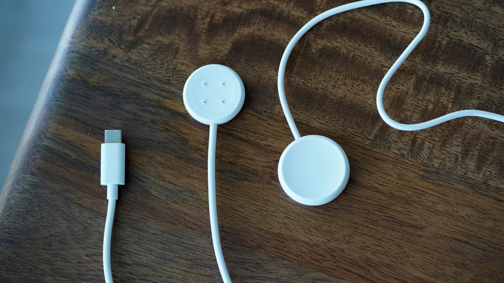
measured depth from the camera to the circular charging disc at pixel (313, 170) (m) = 0.20
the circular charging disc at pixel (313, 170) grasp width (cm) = 3
